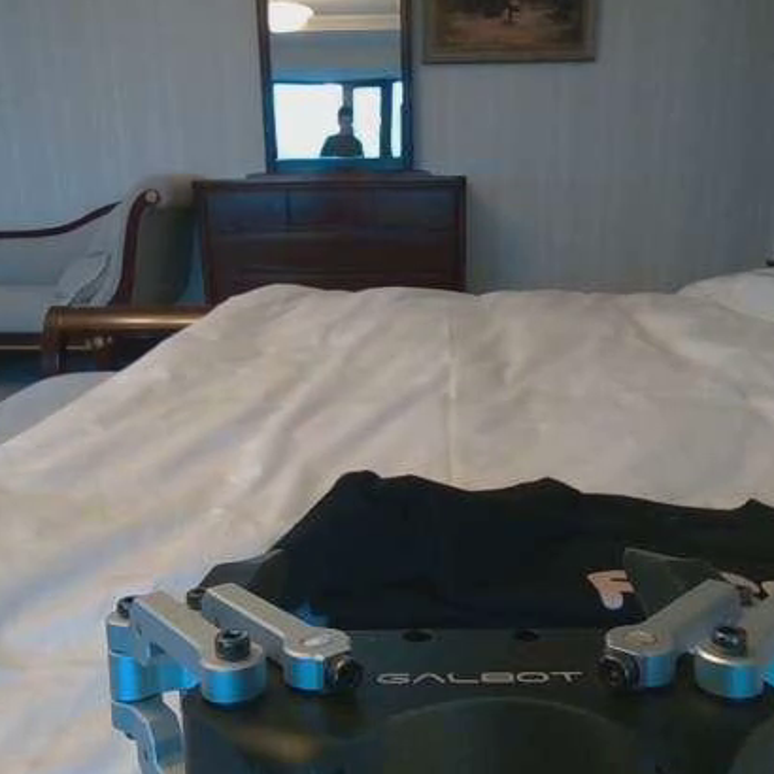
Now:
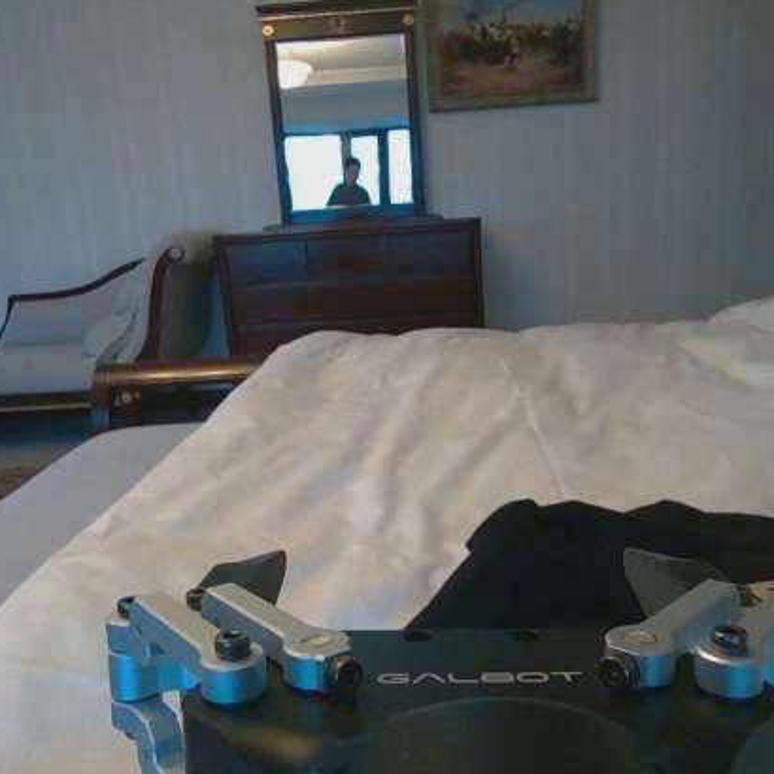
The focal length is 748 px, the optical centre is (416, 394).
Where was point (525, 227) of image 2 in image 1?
[515, 189]
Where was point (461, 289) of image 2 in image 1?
[444, 249]
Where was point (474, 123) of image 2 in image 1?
[468, 78]
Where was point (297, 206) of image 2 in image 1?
[283, 155]
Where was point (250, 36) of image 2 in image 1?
out of view
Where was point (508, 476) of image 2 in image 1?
[403, 443]
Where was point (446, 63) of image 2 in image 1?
[442, 12]
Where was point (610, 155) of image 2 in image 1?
[606, 119]
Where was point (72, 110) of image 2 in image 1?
[55, 42]
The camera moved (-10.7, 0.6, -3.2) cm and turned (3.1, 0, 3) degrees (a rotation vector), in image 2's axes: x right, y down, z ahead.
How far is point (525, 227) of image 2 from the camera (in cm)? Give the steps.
In image 1: (515, 189)
Lens distortion: small
With the camera's turn undone = (515, 189) rotated by (-3.1, 0, -3) degrees = (504, 227)
Parallax in x = 504 - 525 = -21 px
Pixels from centre = 504 - 416 = 88 px
Depth = (focal length × move right - pixels from centre × move ahead) / parallax = (748 × (-10.7) - 88 × (-3.2)) / (-21) = (-8003.6 - (-281.6)) / (-21) = -7722 / (-21) = 367.7 cm
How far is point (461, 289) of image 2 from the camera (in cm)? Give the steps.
In image 1: (444, 249)
Lens distortion: small
With the camera's turn undone = (444, 249) rotated by (-3.1, 0, -3) degrees = (437, 289)
Parallax in x = 437 - 461 = -24 px
Pixels from centre = 437 - 416 = 21 px
Depth = (focal length × move right - pixels from centre × move ahead) / parallax = (748 × (-10.7) - 21 × (-3.2)) / (-24) = (-8003.6 - (-67.2)) / (-24) = -7936.4 / (-24) = 330.7 cm
